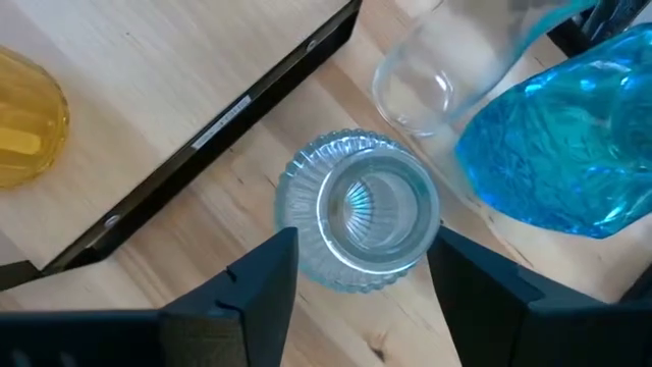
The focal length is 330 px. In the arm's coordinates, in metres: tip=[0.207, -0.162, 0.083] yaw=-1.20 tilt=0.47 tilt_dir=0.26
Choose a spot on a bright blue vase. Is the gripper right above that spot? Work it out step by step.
Bright blue vase: pixel (555, 153)
Spot straight below the gripper: (364, 239)
Error right in the image ≈ 0.076 m
Error up in the image ≈ 0.032 m
Image right, in the arm's axes = (cos(yaw), sin(yaw)) = (cos(-1.20), sin(-1.20)) = (0.362, -0.932)
Image up, in the arm's axes = (-sin(yaw), cos(yaw)) = (0.932, 0.362)
Move = error right · image right + error up · image up = 0.076 · (0.362, -0.932) + 0.032 · (0.932, 0.362) = (0.057, -0.059) m
Goal = tip + move = (0.207, -0.162) + (0.057, -0.059) = (0.264, -0.221) m
Distance to move = √(0.057² + (-0.059)²) = 0.082 m
Lined up (within 0.02 m)? 0.082 ≥ 0.02, so no
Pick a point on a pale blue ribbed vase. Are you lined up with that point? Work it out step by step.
Pale blue ribbed vase: pixel (358, 208)
Spot straight below the gripper: (364, 239)
Error right in the image ≈ -0.003 m
Error up in the image ≈ 0.010 m
Image right, in the arm's axes = (cos(yaw), sin(yaw)) = (cos(-1.20), sin(-1.20)) = (0.362, -0.932)
Image up, in the arm's axes = (-sin(yaw), cos(yaw)) = (0.932, 0.362)
Move = error right · image right + error up · image up = -0.003 · (0.362, -0.932) + 0.010 · (0.932, 0.362) = (0.008, 0.006) m
Goal = tip + move = (0.207, -0.162) + (0.008, 0.006) = (0.215, -0.156) m
Distance to move = √(0.008² + 0.006²) = 0.010 m
Lined up (within 0.02 m)? 0.010 < 0.02, so yes
